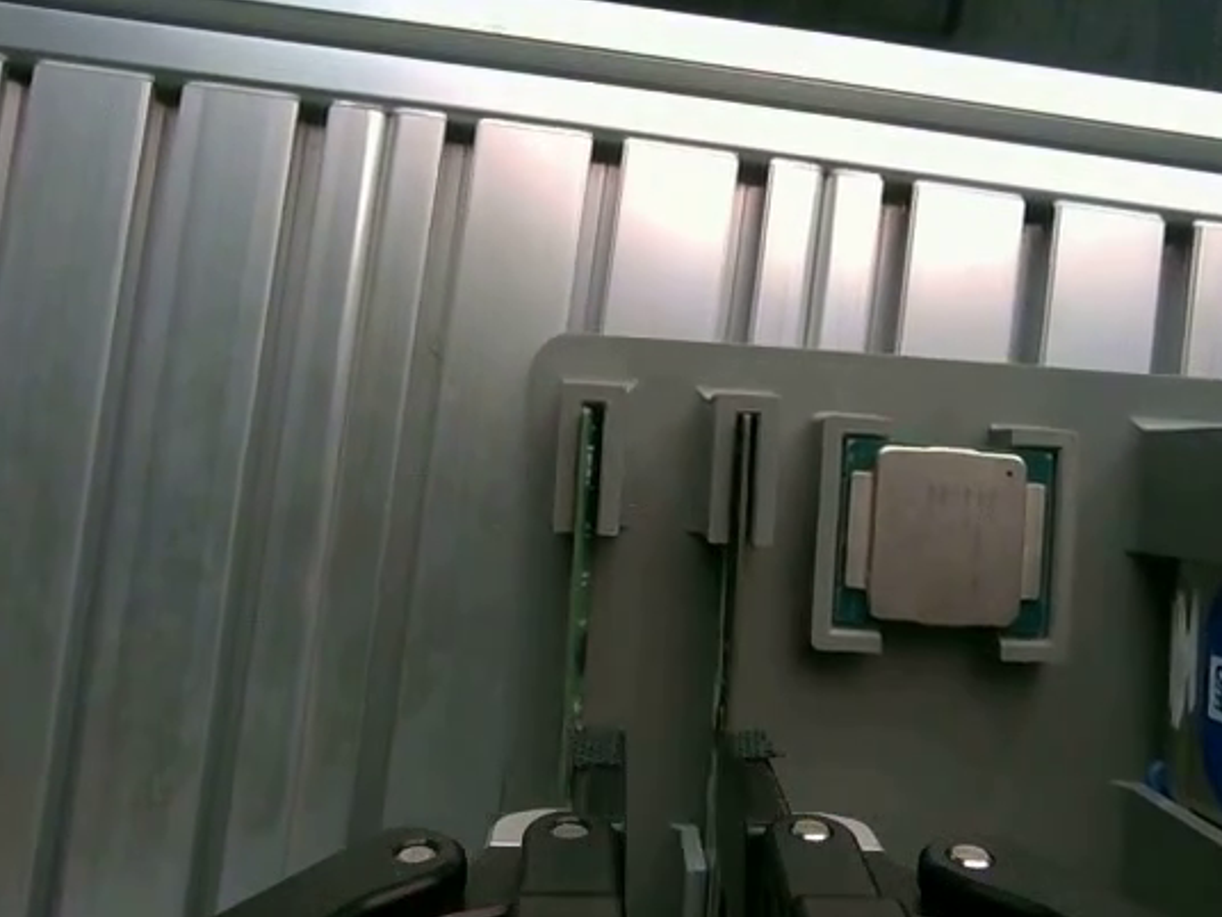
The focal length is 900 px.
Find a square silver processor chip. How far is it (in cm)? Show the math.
Location: (944, 569)
Opposite edges: (943, 623), (951, 450)
Size in the image = sqrt((951 - 943)^2 + (623 - 450)^2) = 173 px
Real size: about 4.2 cm
Depth = focal length * real size / size in the image = 900 * 4.2 / 173 = 21.8 cm
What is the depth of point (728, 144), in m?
0.24
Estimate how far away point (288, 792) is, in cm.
23.1
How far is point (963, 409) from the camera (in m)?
0.23
